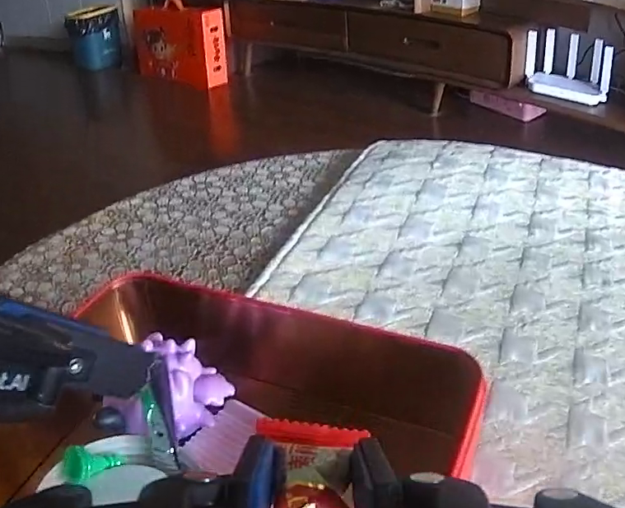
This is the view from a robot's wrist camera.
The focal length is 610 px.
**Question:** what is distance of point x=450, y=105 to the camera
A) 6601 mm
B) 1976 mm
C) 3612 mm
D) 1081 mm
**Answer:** B

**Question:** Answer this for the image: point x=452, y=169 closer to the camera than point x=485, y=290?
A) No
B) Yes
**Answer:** A

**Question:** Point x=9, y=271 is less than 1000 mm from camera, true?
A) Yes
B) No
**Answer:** A

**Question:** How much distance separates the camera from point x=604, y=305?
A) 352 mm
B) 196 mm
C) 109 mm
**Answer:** A

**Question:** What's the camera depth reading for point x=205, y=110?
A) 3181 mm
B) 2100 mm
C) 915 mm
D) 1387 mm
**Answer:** B

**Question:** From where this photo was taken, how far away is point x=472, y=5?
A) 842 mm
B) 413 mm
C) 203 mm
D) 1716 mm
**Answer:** D

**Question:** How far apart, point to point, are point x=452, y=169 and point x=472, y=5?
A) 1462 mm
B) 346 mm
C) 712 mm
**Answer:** A

